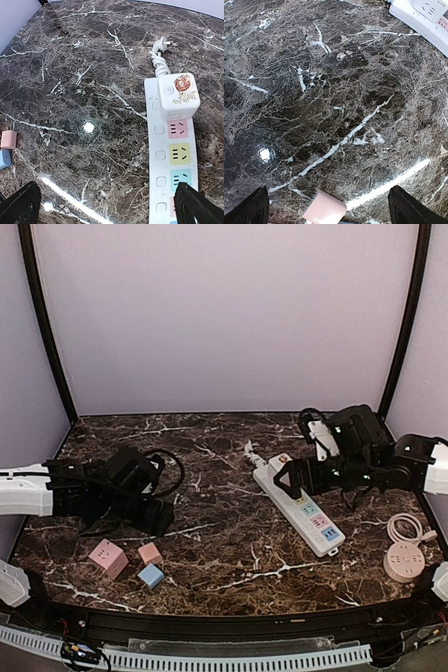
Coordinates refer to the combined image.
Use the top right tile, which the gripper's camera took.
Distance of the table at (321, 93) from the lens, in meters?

0.223 m

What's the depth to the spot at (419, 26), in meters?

0.242 m

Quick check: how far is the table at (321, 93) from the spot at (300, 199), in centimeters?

15.0 cm

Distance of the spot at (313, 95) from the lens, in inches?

8.7 in

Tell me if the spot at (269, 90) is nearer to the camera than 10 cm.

No

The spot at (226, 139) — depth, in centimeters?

20.0 cm

